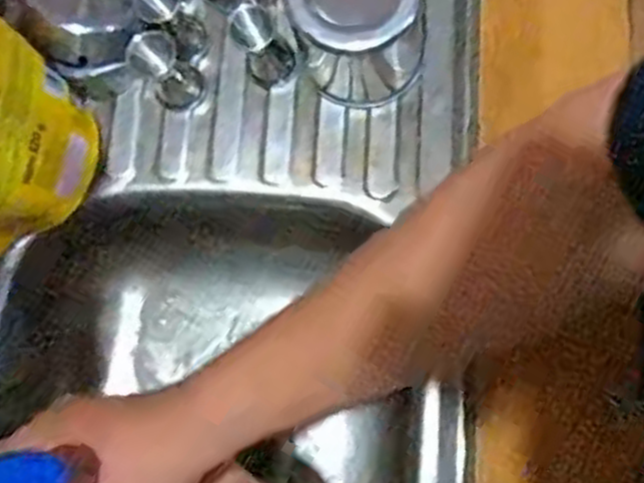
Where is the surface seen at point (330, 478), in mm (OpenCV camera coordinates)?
(8, 199, 680)

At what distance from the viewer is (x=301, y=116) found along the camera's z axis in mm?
626

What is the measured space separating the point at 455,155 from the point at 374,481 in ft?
0.921

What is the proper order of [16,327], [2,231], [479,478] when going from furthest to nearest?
[16,327] → [2,231] → [479,478]

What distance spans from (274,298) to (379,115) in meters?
0.195

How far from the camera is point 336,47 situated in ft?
1.759

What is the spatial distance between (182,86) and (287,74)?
0.084m

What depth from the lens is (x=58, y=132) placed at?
1.960 feet

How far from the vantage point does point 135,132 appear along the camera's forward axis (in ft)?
2.146

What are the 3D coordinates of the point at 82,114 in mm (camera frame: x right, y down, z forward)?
(-179, -96, 618)

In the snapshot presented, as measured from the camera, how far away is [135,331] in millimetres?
740

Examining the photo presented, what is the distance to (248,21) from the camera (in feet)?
1.906

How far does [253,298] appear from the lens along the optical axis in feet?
2.356

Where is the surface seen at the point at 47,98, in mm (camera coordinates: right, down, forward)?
(-196, -104, 591)

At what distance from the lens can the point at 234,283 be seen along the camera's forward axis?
2.395 feet

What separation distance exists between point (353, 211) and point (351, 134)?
0.061 meters

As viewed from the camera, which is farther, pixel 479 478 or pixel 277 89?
pixel 277 89

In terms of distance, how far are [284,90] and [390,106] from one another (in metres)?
0.085

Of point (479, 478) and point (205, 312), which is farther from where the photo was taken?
point (205, 312)

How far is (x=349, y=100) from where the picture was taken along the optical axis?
0.622 meters

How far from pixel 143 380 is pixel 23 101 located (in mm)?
271

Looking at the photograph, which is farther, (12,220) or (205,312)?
(205,312)

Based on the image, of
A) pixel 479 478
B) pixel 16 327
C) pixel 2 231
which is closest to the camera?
pixel 479 478
